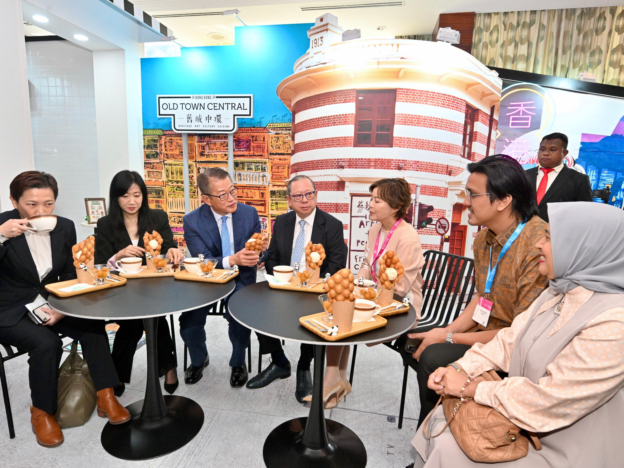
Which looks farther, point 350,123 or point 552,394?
point 350,123

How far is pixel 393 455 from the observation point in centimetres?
217

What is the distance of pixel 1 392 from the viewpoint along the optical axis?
8.68 ft

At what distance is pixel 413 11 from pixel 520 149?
93.3 inches

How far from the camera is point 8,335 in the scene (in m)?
2.12

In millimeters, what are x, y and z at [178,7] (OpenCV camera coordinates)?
(-1900, -3233, 5130)

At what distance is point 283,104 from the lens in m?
5.16

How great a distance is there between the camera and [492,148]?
4.93m

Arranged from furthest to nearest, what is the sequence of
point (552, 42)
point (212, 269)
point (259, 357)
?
point (552, 42)
point (259, 357)
point (212, 269)

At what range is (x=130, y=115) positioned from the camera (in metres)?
5.18

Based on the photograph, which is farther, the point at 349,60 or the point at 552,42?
the point at 552,42

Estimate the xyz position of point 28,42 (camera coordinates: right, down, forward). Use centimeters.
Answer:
(-455, -307, 572)

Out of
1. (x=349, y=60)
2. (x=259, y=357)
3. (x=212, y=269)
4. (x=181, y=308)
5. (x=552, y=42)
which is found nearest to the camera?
(x=181, y=308)

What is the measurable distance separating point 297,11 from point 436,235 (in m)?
3.75

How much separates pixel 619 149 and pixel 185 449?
584cm

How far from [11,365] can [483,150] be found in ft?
18.3

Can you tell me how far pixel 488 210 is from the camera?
192 cm

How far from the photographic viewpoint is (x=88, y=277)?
214 centimetres

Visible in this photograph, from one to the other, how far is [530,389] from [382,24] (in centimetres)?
560

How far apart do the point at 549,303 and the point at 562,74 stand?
514 cm

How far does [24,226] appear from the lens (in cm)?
194

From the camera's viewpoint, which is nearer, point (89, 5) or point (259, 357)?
point (259, 357)

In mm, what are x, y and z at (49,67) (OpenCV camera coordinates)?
(-4234, -2676, 5740)
